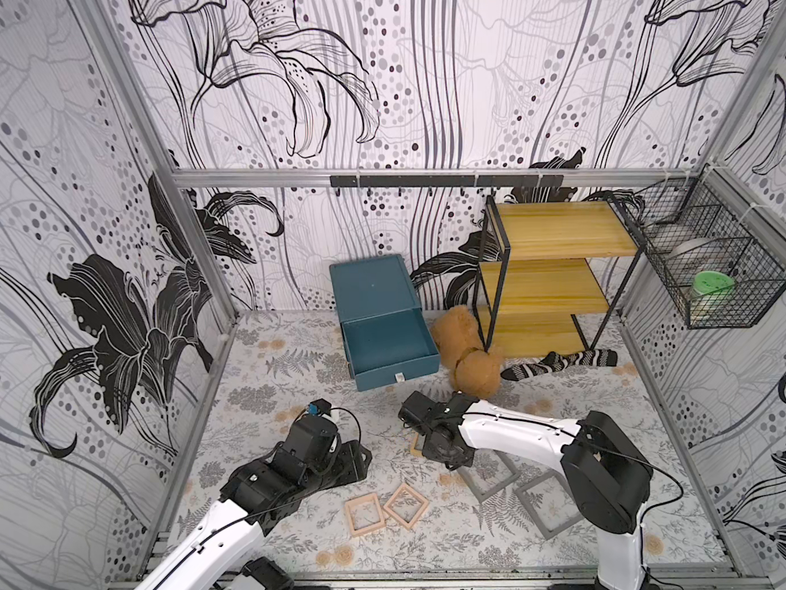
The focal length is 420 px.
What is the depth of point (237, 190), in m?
0.98
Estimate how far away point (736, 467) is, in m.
0.86
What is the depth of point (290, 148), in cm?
90.5
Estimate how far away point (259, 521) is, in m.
0.50
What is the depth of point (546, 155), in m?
0.93
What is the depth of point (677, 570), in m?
0.81
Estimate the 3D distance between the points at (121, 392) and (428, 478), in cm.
64.5
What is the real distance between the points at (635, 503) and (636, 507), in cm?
1.1
